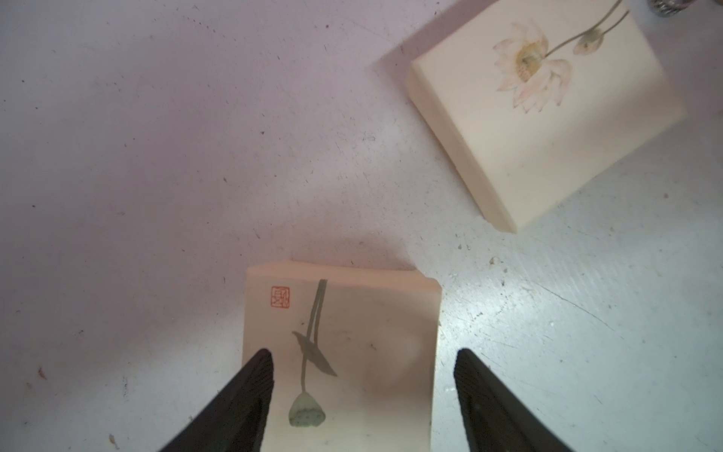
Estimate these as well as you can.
What depth does the camera see point (347, 389) at, in cm? Number only.

9.5

What depth does the camera see point (574, 365) at, in cm? Number only.

14.8

What depth does the camera see point (217, 186) at, in cm? Number only.

15.6

What depth does the camera see point (165, 89) at, in cm? Number only.

15.6

What depth does the camera see point (174, 138) at, in cm? Number only.

15.7

What depth does the camera see point (80, 287) at, in cm? Number only.

16.3

